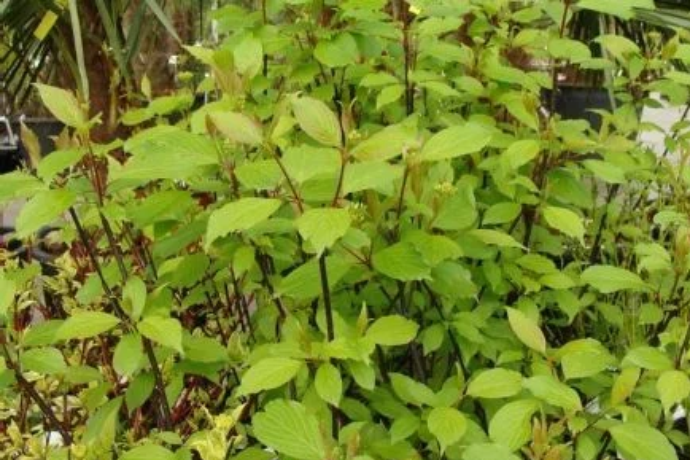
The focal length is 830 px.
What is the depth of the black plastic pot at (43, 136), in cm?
455.9
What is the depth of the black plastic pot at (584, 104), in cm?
410.2
